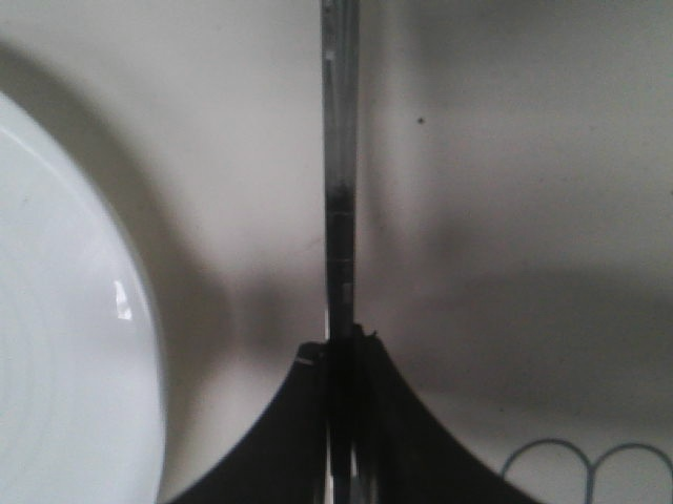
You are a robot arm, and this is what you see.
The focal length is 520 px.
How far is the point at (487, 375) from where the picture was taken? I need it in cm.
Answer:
13.9
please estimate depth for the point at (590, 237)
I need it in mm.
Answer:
133
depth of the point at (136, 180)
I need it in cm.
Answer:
14.1
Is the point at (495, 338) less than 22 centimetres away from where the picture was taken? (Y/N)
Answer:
Y
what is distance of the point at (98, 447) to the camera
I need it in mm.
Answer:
146
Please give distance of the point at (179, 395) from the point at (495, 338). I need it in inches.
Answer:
3.5
